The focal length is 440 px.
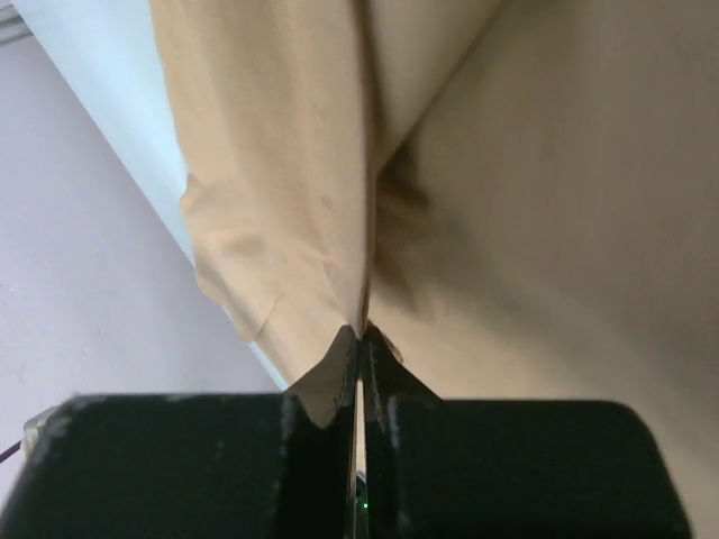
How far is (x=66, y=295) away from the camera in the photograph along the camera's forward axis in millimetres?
589

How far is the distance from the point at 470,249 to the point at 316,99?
0.216 feet

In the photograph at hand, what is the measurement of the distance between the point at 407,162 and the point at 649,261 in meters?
0.071

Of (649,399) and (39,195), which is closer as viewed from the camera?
(649,399)

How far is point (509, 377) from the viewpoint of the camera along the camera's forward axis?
0.529ft

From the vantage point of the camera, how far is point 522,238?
11.9 centimetres

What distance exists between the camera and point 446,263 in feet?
0.490

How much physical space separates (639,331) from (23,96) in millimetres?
692

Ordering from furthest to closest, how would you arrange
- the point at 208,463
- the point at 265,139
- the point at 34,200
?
the point at 34,200
the point at 265,139
the point at 208,463

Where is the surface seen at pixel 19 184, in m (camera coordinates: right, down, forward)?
(-0.436, -0.111, 0.549)

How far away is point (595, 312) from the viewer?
114 mm

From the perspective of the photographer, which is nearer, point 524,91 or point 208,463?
point 208,463

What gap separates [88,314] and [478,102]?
0.654m

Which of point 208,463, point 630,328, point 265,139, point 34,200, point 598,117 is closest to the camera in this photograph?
point 208,463

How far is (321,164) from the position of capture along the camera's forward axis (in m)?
0.153

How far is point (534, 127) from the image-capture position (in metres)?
0.097

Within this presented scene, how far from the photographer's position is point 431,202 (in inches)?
5.41

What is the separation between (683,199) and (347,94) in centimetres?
8.3

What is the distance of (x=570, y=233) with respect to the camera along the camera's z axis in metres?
0.106

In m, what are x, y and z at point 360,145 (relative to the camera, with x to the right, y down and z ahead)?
(-0.001, -0.038, 0.131)

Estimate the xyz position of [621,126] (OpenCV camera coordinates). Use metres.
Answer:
(0.048, -0.027, 0.081)

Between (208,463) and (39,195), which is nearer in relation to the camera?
(208,463)
